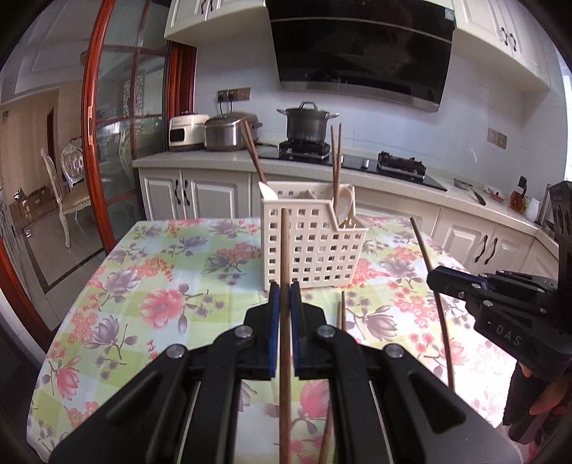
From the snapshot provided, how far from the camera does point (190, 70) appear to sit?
3.906 ft

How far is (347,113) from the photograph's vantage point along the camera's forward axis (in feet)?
3.635

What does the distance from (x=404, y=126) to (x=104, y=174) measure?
1801mm

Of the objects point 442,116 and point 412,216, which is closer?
point 412,216

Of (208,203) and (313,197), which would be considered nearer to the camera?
(313,197)

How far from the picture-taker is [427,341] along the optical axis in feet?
0.786

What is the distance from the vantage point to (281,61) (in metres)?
0.918

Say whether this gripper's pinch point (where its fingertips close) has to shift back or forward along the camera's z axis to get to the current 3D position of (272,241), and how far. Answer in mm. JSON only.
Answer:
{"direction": "forward", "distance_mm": 153}

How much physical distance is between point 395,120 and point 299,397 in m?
1.340

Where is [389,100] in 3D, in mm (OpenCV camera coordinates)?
(564, -733, 933)

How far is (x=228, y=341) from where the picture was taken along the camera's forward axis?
0.227 ft

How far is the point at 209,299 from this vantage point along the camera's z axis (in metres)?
0.305

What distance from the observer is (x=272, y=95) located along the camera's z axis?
118.4cm

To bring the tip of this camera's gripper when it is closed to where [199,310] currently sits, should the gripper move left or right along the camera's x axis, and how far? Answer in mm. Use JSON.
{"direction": "left", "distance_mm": 121}

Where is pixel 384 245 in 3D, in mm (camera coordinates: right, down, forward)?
(231, 23, 478)

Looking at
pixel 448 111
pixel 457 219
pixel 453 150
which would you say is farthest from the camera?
pixel 453 150

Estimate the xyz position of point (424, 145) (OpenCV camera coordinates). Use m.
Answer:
(0.823, -0.530, 1.032)

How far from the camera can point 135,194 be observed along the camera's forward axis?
1.265 meters

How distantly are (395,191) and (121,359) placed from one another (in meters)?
0.820

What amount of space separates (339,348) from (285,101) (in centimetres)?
141.0

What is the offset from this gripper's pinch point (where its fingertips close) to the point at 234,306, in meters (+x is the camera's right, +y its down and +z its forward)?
(-0.071, 0.067, 0.167)

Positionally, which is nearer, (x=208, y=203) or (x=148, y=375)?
(x=148, y=375)

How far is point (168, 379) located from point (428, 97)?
1.335 meters

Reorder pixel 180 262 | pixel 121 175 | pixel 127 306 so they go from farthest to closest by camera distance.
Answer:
pixel 121 175
pixel 180 262
pixel 127 306

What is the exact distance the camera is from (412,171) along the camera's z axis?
829mm

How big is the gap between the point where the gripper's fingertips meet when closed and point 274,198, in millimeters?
155

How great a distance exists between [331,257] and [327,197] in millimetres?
97
